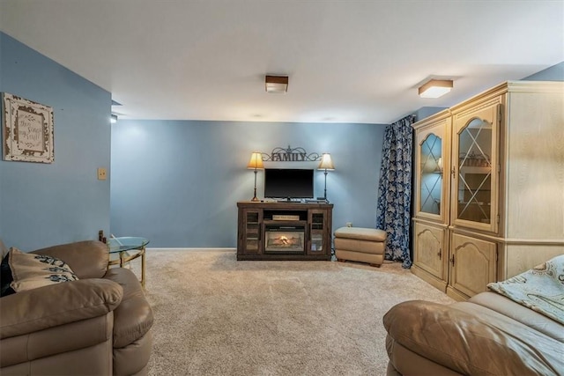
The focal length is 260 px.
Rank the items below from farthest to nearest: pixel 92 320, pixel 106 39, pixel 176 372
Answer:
pixel 106 39 → pixel 176 372 → pixel 92 320

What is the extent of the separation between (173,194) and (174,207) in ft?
0.77

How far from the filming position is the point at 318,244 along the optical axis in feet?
13.5

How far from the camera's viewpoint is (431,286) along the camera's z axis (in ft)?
10.0

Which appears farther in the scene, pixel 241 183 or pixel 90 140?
pixel 241 183

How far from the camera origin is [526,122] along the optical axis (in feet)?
6.98

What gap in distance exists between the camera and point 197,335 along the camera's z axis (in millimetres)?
1995

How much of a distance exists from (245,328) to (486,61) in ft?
9.95

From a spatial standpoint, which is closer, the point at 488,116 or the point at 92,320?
the point at 92,320

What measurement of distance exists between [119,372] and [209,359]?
55cm

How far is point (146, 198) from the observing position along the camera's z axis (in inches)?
179

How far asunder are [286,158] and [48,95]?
3.20 meters

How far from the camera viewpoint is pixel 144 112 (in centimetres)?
404

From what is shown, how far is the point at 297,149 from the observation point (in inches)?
182

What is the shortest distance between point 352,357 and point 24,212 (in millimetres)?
2702

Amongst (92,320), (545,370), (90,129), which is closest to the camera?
(545,370)

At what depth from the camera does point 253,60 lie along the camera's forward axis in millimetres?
2248

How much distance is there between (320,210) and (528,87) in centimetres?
271

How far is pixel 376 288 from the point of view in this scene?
2.98 metres

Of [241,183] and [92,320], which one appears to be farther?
[241,183]

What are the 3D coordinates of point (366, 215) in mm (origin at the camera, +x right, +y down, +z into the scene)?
(1509, 490, 4641)

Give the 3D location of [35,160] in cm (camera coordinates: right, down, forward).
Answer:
(-202, -22, 212)

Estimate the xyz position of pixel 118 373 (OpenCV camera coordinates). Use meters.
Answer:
(-0.85, 0.97, 1.34)
